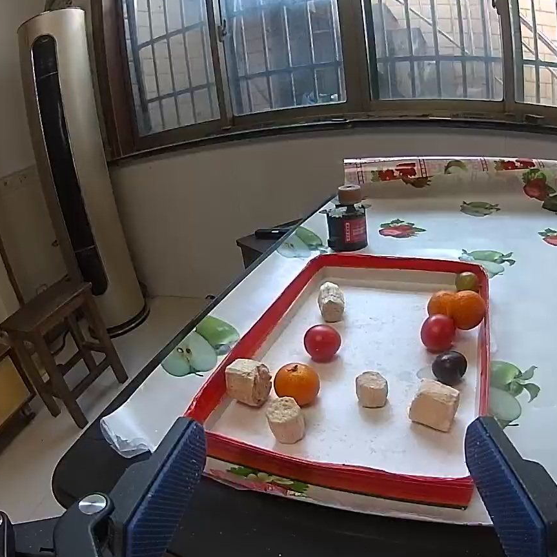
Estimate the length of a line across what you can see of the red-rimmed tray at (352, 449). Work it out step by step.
Actual size ~ 21.6 cm
Opposite edges: (233, 347), (486, 390)
Apparent size = sqrt((486 - 233)**2 + (390 - 347)**2) = 257 px
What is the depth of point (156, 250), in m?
2.055
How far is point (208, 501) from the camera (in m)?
0.228
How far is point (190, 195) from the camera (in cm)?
182.8
